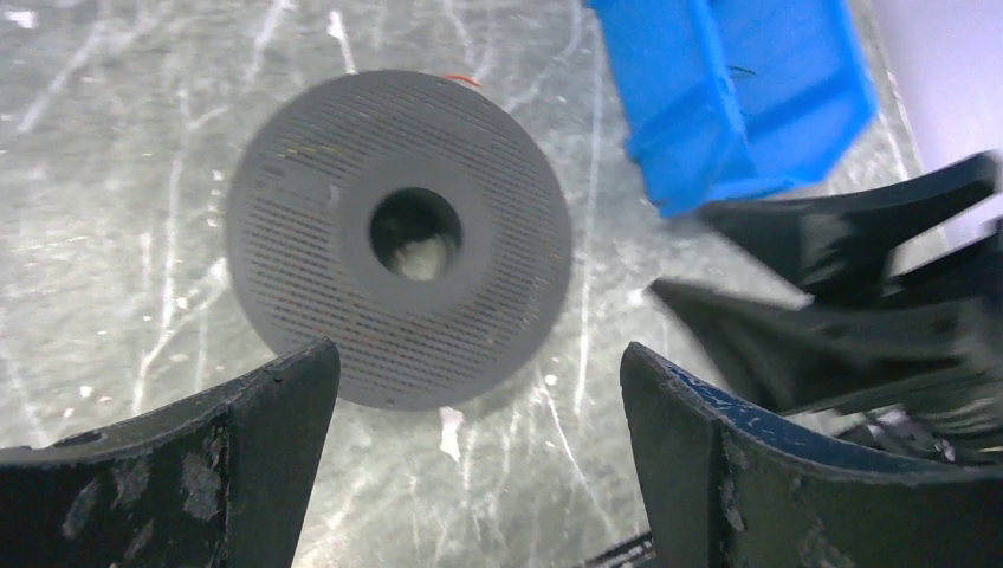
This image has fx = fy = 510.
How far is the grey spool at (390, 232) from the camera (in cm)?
28.5
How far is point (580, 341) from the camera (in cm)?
39.4
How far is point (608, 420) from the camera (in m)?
0.393
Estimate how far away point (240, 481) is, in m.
0.092
